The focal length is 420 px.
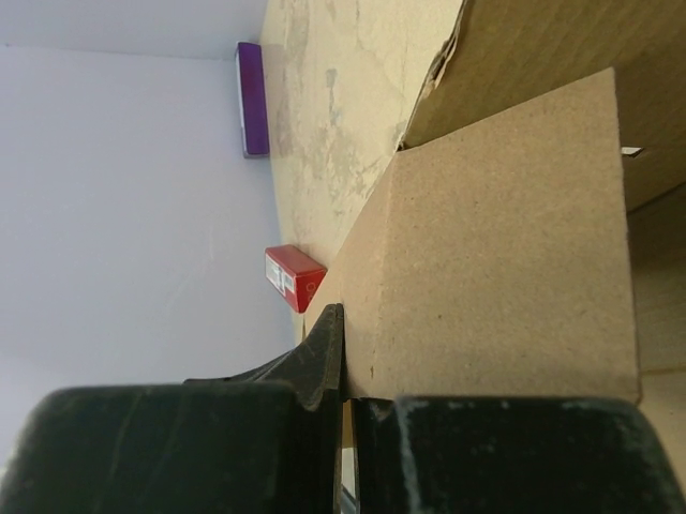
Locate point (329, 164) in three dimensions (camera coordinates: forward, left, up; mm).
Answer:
(446, 23, 105)

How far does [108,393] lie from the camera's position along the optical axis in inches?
1.32

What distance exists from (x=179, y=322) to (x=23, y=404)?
0.24 metres

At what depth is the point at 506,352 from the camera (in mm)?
64

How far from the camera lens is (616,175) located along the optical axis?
0.06 m

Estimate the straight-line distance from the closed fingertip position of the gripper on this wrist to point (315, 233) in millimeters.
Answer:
384

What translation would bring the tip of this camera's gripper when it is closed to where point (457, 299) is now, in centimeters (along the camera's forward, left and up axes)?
(-7.9, -1.9, 1.2)

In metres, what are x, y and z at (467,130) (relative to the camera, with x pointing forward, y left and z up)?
(0.080, -0.022, 0.025)

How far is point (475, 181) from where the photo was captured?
75 millimetres

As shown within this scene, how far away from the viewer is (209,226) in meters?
0.73

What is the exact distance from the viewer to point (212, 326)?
0.72m

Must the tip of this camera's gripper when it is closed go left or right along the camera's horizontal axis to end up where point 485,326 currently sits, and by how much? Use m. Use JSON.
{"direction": "right", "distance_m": 0.023}

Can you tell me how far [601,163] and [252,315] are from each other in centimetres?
71.7

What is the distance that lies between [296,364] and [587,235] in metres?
0.06

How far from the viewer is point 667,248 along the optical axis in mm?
139

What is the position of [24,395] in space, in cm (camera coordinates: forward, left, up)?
(61.9, 48.7, -19.6)

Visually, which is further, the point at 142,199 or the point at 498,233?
the point at 142,199

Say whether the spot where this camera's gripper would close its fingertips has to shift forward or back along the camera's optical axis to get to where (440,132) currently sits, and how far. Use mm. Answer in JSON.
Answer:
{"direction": "back", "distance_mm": 68}

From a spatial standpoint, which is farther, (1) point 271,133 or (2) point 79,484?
(1) point 271,133

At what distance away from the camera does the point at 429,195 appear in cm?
7.8

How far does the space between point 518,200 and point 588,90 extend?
2.2 cm

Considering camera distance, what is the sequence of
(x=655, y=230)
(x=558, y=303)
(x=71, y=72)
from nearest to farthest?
(x=558, y=303)
(x=655, y=230)
(x=71, y=72)

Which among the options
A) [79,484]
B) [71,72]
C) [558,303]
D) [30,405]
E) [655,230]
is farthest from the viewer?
[71,72]

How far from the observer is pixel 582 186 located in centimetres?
6.6

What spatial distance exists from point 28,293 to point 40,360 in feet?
0.34

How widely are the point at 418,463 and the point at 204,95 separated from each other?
0.83 metres

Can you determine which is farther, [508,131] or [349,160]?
[349,160]
